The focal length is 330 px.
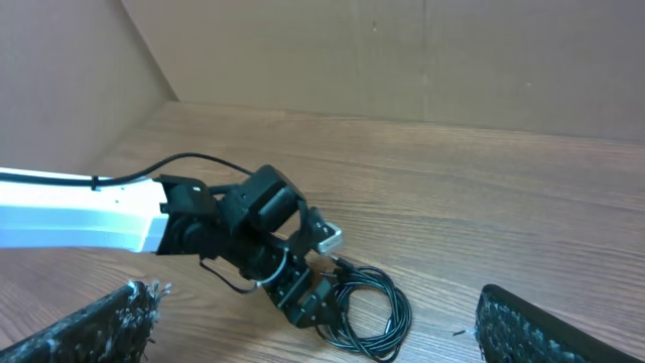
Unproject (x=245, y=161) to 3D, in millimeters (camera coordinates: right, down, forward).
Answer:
(-184, -44, 813)

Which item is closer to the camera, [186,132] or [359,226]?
[359,226]

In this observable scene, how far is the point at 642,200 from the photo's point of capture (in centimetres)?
52.4

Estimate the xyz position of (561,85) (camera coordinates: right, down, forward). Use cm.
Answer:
(44.1, -17.2, 58.9)

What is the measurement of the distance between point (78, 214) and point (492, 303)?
319mm

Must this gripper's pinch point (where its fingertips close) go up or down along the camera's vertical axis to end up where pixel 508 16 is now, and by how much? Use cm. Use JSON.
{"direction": "up", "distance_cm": 31.2}

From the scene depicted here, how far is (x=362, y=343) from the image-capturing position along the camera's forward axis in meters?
0.466

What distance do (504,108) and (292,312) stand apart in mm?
575

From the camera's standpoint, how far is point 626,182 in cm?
55.3

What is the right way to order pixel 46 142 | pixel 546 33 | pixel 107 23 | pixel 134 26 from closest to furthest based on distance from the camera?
pixel 546 33 → pixel 46 142 → pixel 107 23 → pixel 134 26

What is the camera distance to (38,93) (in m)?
0.831

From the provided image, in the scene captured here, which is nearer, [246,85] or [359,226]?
[359,226]

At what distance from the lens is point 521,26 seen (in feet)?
1.811

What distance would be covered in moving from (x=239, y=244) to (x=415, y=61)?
0.521 m

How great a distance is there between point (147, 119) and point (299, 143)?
23.41 inches

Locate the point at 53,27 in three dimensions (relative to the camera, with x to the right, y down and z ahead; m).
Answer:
(-0.686, -0.392, 0.836)

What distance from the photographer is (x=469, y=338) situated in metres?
0.445

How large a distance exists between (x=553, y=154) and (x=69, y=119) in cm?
118.6

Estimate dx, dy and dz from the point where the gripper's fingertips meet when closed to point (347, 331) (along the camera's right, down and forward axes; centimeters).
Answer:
(4.0, 18.5, 37.9)

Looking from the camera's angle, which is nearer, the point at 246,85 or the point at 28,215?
the point at 28,215

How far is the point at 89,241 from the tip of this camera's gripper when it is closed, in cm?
29.1

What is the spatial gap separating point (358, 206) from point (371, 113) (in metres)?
0.283

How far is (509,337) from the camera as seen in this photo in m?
0.079

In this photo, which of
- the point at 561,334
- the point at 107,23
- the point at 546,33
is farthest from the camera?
the point at 107,23

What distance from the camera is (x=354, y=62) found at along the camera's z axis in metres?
0.736

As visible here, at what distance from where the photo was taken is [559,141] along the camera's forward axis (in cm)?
64.0

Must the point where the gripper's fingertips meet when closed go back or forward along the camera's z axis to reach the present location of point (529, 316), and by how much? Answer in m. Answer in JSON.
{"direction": "back", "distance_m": 0.022}
